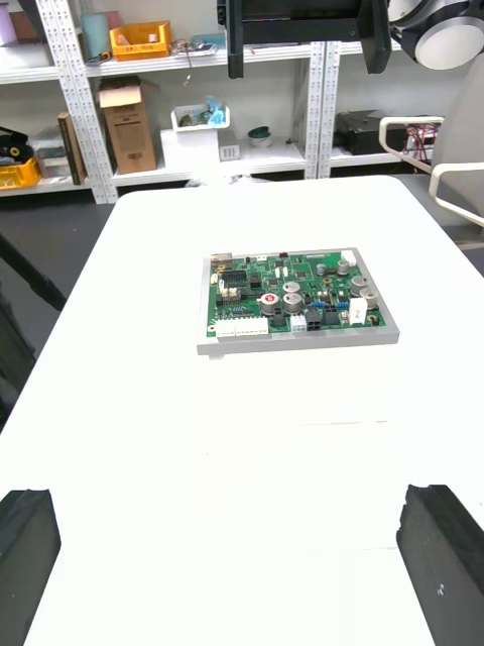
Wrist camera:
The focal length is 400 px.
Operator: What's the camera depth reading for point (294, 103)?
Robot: approx. 249.8 centimeters
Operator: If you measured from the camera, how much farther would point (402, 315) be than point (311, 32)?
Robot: approx. 33.2 centimeters
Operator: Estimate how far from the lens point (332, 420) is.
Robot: approx. 48.9 centimeters
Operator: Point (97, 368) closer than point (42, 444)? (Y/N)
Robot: N
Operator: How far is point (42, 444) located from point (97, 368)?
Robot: approx. 12.9 centimeters
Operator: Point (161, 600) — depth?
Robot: approx. 35.3 centimeters
